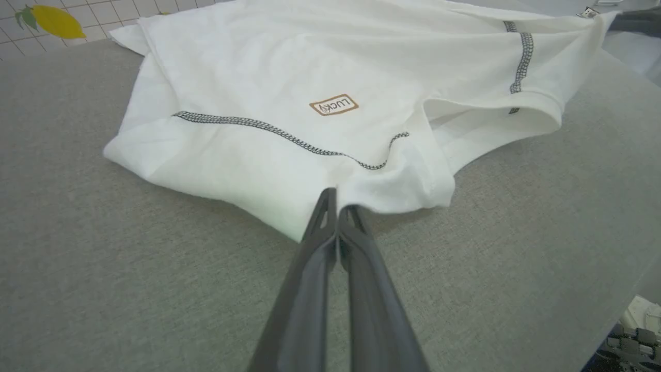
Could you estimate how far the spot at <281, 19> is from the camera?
0.308 m.
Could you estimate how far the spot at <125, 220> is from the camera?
0.159 m.
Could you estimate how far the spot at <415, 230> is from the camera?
0.177 m.
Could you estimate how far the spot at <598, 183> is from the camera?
0.226 m.
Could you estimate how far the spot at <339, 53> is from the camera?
0.278 m.
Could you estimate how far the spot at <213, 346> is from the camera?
0.131 m.
